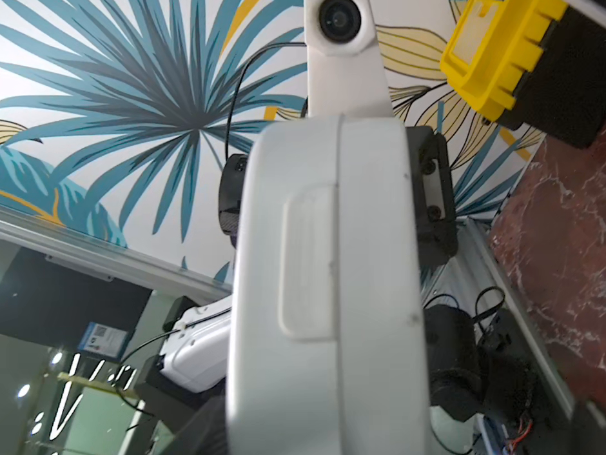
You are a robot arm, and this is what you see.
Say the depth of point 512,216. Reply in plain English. 591mm from the camera.
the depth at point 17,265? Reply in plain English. Estimated at 901mm.
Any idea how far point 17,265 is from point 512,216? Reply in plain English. The distance is about 847mm.
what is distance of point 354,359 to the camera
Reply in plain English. About 87mm.
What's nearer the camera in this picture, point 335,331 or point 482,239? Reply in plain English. Point 335,331 is closer.
